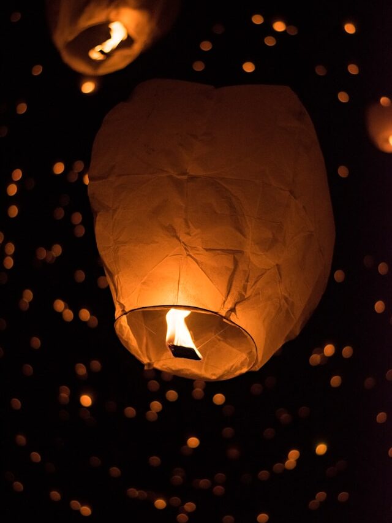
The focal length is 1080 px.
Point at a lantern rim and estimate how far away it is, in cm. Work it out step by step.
Pixel: (199, 311)
Edges: (115, 319), (257, 351)
Size in pixels = √((257 − 115)² + (351 − 319)²) = 146 px
Physical size ≈ 36.0 cm
Depth = focal length × physical size ÷ size in pixels = 1080 × 36.0 ÷ 146 = 266.3 cm
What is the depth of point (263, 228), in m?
2.509
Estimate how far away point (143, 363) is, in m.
2.766
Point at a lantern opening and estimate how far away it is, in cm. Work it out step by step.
Pixel: (182, 356)
Edges: (115, 325), (256, 356)
Size in pixels = √((256 − 115)² + (356 − 325)²) = 144 px
Physical size ≈ 37.0 cm
Depth = focal length × physical size ÷ size in pixels = 1080 × 37.0 ÷ 144 = 277.5 cm
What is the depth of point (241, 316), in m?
2.521
